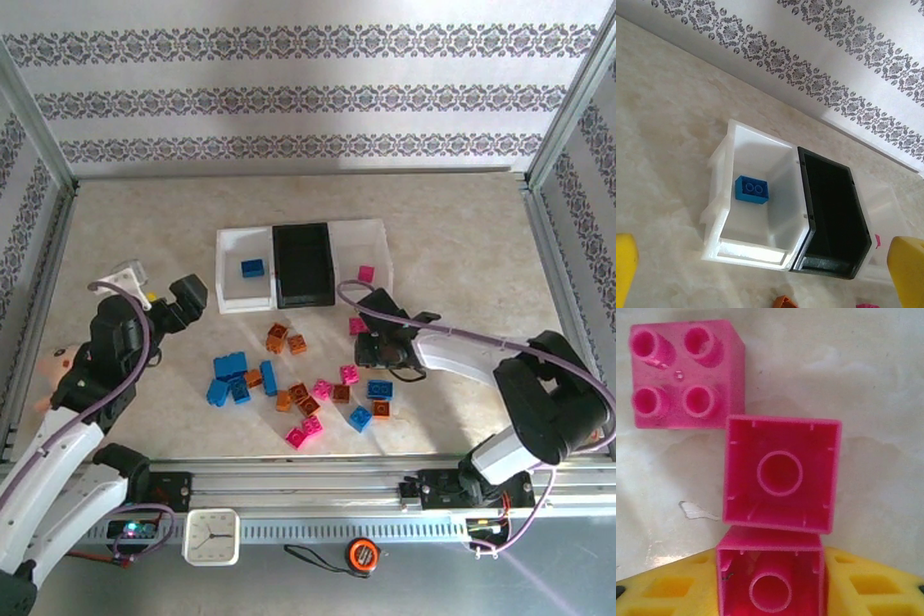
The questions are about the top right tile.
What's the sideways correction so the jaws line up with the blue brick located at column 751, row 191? left: 0.016 meters
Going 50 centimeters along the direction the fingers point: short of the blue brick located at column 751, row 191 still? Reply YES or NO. NO
